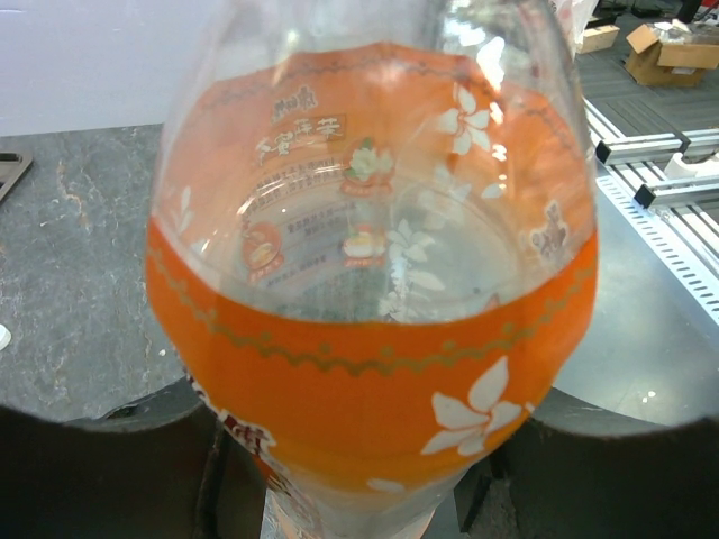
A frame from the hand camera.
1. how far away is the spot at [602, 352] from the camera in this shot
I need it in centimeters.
47.9 cm.
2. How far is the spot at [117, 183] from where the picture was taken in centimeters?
About 64.3 cm from the camera.
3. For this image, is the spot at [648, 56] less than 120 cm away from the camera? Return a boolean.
false
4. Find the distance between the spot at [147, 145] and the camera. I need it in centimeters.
Estimated at 70.7 cm.
